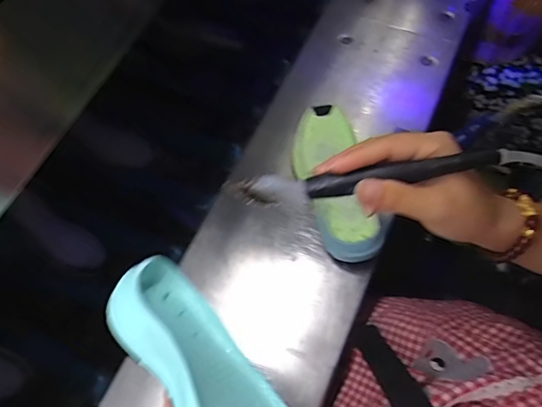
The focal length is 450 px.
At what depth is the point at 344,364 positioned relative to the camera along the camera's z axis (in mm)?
593

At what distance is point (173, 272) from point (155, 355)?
2.92 inches

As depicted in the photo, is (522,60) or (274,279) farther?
(522,60)

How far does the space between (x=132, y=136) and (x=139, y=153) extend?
0.095 feet

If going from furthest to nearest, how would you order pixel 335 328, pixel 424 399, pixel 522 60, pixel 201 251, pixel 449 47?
1. pixel 522 60
2. pixel 449 47
3. pixel 201 251
4. pixel 335 328
5. pixel 424 399

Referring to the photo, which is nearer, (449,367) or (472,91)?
(449,367)

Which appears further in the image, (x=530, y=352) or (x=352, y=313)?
(x=352, y=313)

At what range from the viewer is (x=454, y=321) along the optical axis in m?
0.52

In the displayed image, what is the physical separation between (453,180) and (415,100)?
48.2 centimetres

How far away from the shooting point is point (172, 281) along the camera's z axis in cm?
35.5

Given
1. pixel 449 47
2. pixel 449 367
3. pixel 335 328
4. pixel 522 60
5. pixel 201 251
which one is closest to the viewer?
pixel 449 367

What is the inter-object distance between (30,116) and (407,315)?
591mm

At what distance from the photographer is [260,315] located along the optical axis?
571 mm

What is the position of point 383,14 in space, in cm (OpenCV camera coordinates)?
(19.6, -32.9, 78.9)

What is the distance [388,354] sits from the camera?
0.47 metres

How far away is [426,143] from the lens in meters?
0.29

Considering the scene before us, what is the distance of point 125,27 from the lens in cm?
69.8

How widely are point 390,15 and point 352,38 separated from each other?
85mm

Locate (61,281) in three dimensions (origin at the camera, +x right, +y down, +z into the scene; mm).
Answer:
(-298, 111, 642)

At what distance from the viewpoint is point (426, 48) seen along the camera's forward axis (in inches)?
29.45

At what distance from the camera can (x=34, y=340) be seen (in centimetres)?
61.7

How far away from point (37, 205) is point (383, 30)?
2.025 feet

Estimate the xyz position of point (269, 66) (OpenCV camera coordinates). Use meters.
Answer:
(-0.003, -0.244, 0.807)
